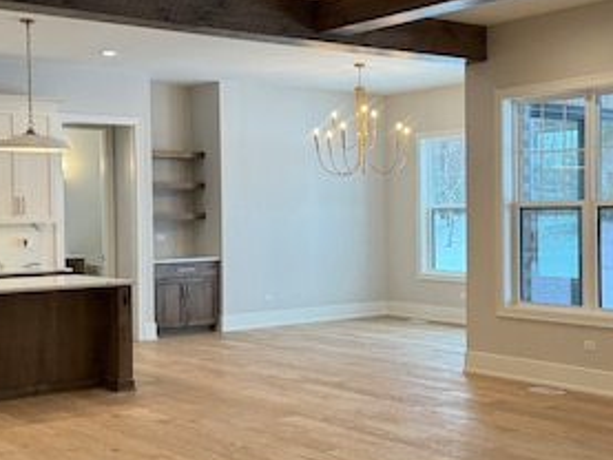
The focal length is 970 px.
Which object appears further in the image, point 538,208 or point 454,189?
point 454,189

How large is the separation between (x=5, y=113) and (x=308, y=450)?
5457 millimetres

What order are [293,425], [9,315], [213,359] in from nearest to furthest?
[293,425] → [9,315] → [213,359]

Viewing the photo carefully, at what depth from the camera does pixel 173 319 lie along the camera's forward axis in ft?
35.6

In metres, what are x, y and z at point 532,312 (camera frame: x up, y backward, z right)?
(-0.65, -7.46, 1.77)

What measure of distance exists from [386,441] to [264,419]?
1025 mm

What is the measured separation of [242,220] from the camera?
36.8 ft

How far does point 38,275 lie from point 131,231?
7.01 ft

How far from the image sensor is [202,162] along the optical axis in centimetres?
1133

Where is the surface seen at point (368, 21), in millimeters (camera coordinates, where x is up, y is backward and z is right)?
(1387, -6416, 415)

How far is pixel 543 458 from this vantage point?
514 cm

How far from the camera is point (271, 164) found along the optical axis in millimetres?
11427

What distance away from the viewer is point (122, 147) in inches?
422

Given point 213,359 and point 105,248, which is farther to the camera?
point 105,248

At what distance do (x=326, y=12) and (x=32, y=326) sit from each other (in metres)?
3.21

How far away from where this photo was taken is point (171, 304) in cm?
1082

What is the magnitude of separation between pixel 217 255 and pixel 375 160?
2.52 meters

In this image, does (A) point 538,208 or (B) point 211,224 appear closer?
(A) point 538,208

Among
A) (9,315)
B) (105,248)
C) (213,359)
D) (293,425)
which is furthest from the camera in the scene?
(105,248)

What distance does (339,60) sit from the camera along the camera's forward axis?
942 centimetres

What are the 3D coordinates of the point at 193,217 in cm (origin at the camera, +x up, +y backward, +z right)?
(14, -1138, -130)

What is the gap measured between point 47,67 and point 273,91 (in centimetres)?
263

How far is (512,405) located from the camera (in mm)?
6539
